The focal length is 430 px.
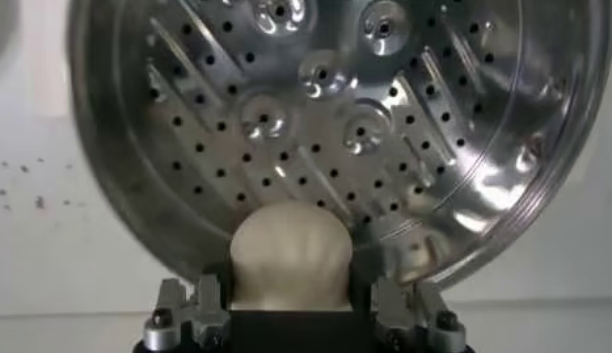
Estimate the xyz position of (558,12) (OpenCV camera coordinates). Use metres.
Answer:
(0.153, -0.100, 0.272)

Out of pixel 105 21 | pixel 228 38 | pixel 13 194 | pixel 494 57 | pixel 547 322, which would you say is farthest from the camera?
pixel 547 322

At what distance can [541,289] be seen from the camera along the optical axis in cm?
60.7

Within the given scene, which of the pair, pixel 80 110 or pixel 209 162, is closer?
pixel 80 110

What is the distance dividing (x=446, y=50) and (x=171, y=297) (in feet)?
0.822

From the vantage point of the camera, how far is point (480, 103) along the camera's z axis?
32.7 cm

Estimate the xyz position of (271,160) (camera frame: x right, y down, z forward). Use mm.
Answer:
(-26, -12, 320)

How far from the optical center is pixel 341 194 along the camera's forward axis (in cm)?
33.8

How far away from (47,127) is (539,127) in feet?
1.460

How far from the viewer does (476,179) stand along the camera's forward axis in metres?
0.337

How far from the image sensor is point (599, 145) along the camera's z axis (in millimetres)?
529

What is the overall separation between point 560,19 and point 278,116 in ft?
0.612

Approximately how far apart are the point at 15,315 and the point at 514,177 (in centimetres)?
56.3

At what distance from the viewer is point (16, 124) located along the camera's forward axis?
421mm

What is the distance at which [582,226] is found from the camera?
574 mm

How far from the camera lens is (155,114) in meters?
0.296

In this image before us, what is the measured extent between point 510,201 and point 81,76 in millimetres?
273

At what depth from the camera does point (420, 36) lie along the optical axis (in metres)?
0.303

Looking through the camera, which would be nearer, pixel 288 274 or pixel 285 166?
pixel 288 274

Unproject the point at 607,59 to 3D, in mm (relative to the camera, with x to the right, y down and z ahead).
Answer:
(168, -66, 253)

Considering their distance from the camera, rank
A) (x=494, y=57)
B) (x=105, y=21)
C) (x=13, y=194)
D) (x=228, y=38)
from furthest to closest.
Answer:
(x=13, y=194) > (x=494, y=57) > (x=228, y=38) > (x=105, y=21)

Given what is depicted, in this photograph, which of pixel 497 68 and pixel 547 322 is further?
pixel 547 322

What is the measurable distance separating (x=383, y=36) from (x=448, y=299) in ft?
1.355
